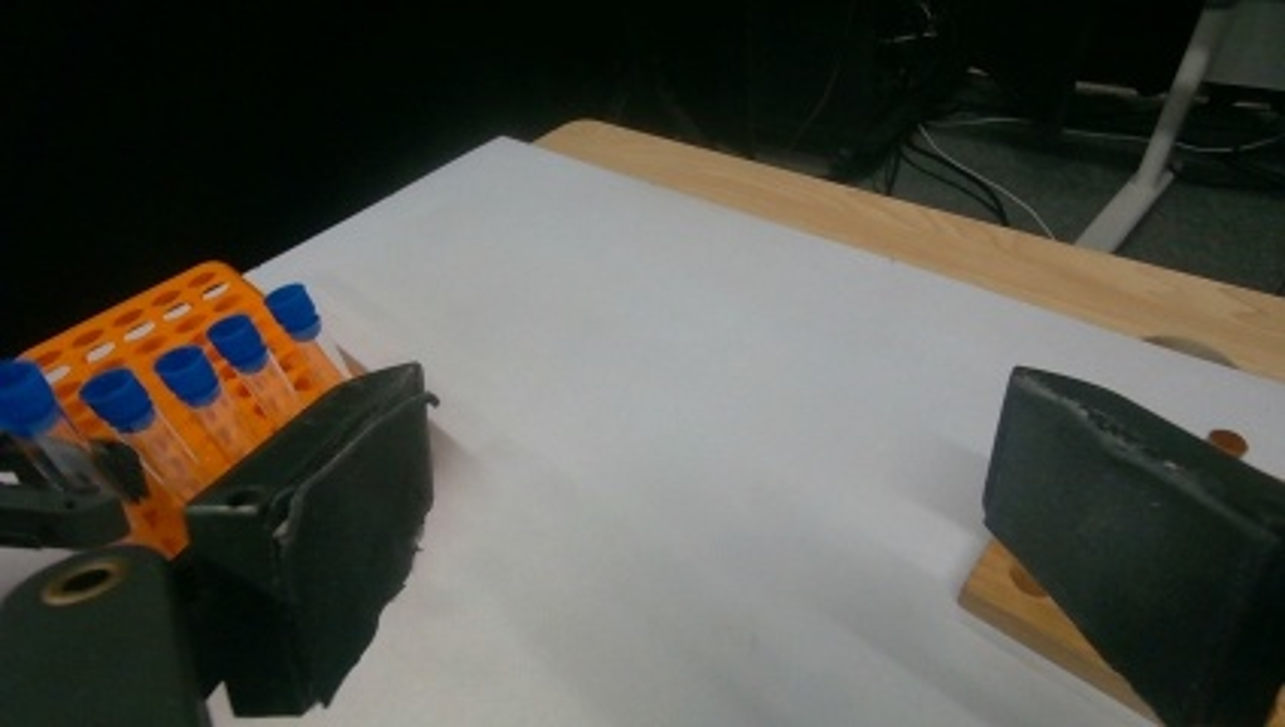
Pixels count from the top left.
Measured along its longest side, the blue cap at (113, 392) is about 0.026 m.
